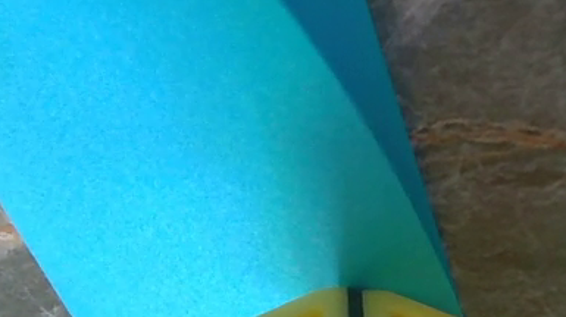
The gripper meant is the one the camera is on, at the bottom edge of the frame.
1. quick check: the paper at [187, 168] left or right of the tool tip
left
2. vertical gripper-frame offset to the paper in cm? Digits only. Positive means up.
2.4
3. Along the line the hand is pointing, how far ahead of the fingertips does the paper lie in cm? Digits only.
0.7
